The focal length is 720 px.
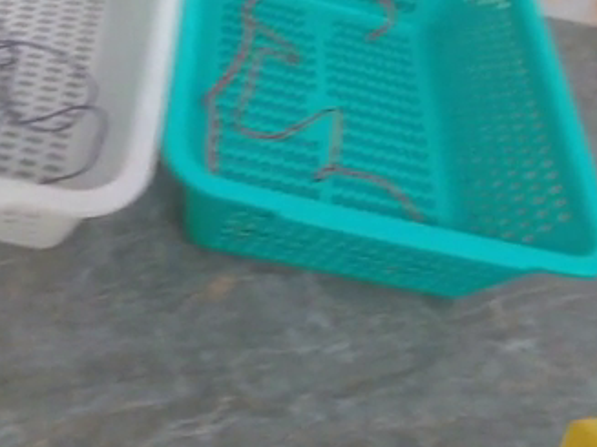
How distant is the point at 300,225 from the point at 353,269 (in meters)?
0.078

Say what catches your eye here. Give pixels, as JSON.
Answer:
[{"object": "red wire", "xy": [247, 41]}]

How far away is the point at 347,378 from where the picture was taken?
17.37 inches

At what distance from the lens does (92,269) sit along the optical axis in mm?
417

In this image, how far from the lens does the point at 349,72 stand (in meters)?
0.598

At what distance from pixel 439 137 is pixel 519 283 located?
5.04 inches

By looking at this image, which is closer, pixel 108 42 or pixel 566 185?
pixel 566 185

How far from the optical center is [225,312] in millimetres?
435

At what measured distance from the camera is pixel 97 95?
47.7 centimetres

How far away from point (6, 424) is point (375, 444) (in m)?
0.205

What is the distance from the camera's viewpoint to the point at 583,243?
0.432m

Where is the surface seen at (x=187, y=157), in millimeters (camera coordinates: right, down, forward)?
(-56, -33, 354)

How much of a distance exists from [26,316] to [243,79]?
25.4 centimetres

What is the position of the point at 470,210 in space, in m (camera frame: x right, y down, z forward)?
(0.119, -0.010, 0.529)

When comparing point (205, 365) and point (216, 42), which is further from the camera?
point (216, 42)

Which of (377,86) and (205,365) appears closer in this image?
(205,365)

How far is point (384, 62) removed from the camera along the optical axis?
2.031 feet

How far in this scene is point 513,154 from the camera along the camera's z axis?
50.9 centimetres
